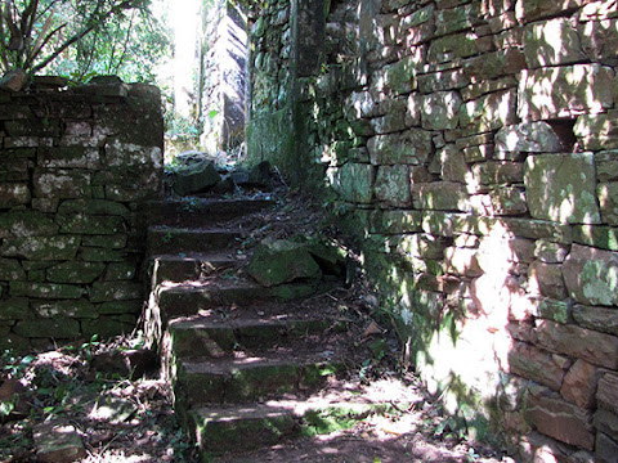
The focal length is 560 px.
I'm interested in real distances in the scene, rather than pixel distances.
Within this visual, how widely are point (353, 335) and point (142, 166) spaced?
230 centimetres

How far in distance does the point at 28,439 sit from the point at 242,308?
1.56m

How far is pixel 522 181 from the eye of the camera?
2.73m

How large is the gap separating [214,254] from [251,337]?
1.14 metres

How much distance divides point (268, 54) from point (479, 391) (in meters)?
4.74

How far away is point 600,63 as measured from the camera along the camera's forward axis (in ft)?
7.66

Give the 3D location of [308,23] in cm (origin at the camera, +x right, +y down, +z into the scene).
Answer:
(-1, -207, 559)

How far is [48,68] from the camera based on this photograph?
8.26 m

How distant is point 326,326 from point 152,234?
5.50 feet

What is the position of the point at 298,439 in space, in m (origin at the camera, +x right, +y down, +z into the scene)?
(-0.06, 1.14, 3.07)

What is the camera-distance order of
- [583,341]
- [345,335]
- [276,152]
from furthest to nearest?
[276,152] > [345,335] > [583,341]

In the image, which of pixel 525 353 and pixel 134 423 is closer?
pixel 525 353

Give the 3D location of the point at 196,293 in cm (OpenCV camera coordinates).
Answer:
(-80, 44, 393)

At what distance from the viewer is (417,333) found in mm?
3507

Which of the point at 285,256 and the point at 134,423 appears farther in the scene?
the point at 285,256

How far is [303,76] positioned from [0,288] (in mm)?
3351

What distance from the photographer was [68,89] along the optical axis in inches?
174

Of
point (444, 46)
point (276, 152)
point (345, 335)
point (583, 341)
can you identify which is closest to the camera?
point (583, 341)

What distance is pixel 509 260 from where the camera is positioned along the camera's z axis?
277cm

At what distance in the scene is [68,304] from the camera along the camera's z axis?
4457 mm

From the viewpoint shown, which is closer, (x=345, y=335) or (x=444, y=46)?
(x=444, y=46)

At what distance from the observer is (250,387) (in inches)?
130

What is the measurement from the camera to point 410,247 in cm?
355
